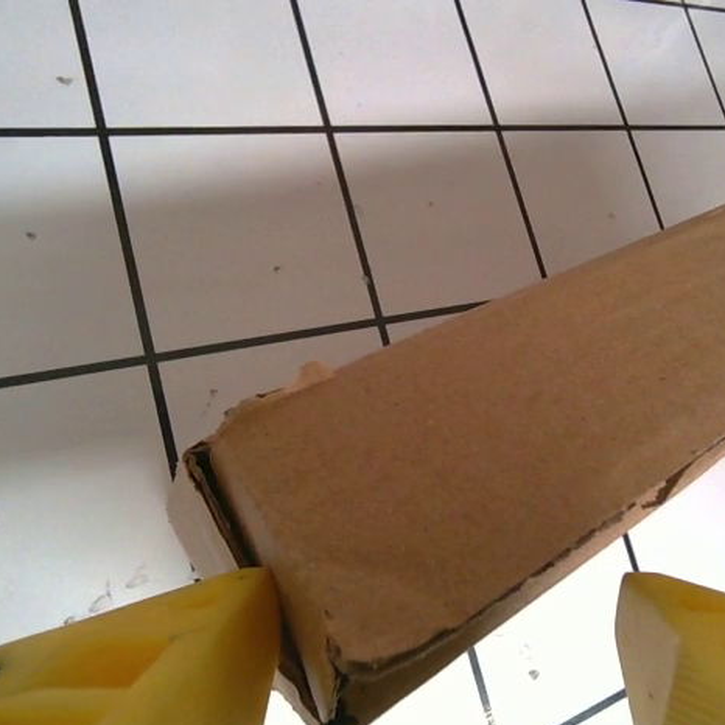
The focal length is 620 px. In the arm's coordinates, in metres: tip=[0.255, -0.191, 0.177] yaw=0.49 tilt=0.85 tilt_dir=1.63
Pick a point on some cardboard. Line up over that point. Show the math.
Cardboard: at (427, 483)
Spot straight below the gripper: (448, 601)
Error right in the image ~ -0.006 m
Error up in the image ~ 0.017 m
Image right, in the arm's axes = (cos(yaw), sin(yaw)) = (cos(0.49), sin(0.49)) = (0.882, 0.471)
Image up, in the arm's axes = (-sin(yaw), cos(yaw)) = (-0.471, 0.882)
Move = error right * image right + error up * image up = -0.006 * (0.882, 0.471) + 0.017 * (-0.471, 0.882) = (-0.013, 0.012) m
New position = tip + move = (0.255, -0.191) + (-0.013, 0.012) = (0.242, -0.179) m
Length of the move = sqrt((-0.013)**2 + 0.012**2) = 0.018 m
Lined up before moving (within 0.02 m)? 0.018 < 0.02, so yes
